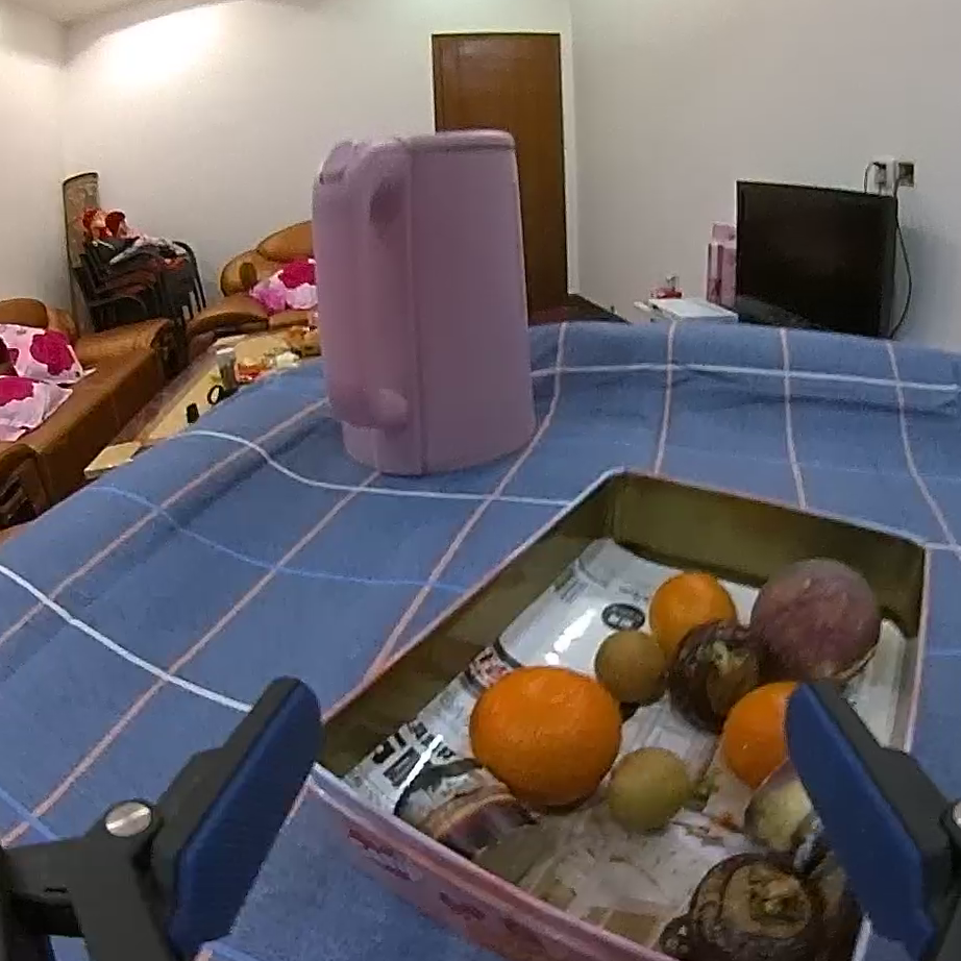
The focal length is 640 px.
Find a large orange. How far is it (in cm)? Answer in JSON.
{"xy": [546, 728], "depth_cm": 17.9}
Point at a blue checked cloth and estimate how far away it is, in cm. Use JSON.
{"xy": [112, 643], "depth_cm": 23.7}
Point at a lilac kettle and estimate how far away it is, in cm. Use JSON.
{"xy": [413, 219], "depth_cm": 33.1}
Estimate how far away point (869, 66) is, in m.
1.36
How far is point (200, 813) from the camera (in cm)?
6.5
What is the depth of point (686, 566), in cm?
29.8
